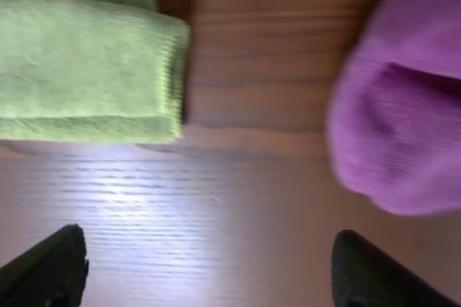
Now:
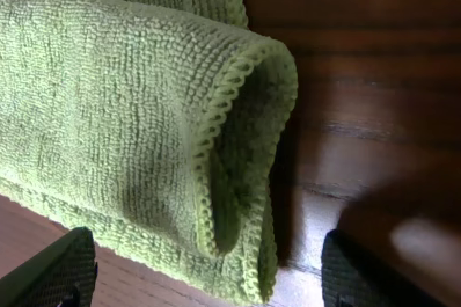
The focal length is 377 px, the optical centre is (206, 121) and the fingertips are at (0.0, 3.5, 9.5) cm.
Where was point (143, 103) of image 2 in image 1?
[127, 52]
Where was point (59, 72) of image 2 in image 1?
[53, 41]
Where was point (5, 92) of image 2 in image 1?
out of view
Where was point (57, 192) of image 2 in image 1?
[51, 113]
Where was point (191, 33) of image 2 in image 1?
[150, 18]
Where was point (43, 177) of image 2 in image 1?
[44, 104]
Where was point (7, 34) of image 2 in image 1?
[3, 19]
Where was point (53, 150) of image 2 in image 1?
[53, 86]
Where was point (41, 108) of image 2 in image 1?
[36, 64]
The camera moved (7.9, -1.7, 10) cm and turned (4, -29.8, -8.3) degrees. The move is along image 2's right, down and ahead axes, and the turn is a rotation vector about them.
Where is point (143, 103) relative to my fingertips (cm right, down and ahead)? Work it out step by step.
In image 1: (127, 52)
Lens distortion: small
Without the rotation = (127, 52) rotated by (-4, 29.8, 8.3) degrees = (337, 81)
Parallax in x = 337 - 143 = 194 px
Pixels from centre = 337 - 206 = 131 px
Depth = (focal length * move right - pixels from centre * move ahead) / parallax = (377 * 7.9 - 131 * 10) / 194 = (2978.3 - 1310) / 194 = 1668.3 / 194 = 8.6 cm
Right of the camera = (x - centre x) * depth / focal length = (143 - 206) * 8.6 / 377 = -1.4 cm
Down from the camera = (y - centre y) * depth / focal length = (103 - 121) * 8.6 / 377 = -0.4 cm
From the fingertips = (right, down, depth) - fingertips = (-1.4, -0.4, 8.6) - (0.0, 3.5, 9.5) = (-1.4, -3.9, -0.9) cm
Would closing now pinch that exact spot? no
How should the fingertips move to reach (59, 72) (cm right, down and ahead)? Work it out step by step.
In image 1: (53, 41)
Lens distortion: small
Without the rotation = (53, 41) rotated by (-4, 29.8, 8.3) degrees = (267, 67)
Parallax in x = 267 - 59 = 208 px
Pixels from centre = 267 - 206 = 61 px
Depth = (focal length * move right - pixels from centre * move ahead) / parallax = (377 * 7.9 - 61 * 10) / 208 = (2978.3 - 610) / 208 = 2368.3 / 208 = 11.4 cm
Right of the camera = (x - centre x) * depth / focal length = (59 - 206) * 11.4 / 377 = -4.4 cm
Down from the camera = (y - centre y) * depth / focal length = (72 - 121) * 11.4 / 377 = -1.5 cm
From the fingertips = (right, down, depth) - fingertips = (-4.4, -1.5, 11.4) - (0.0, 3.5, 9.5) = (-4.4, -5.0, 1.9) cm
Would closing now pinch that exact spot? no
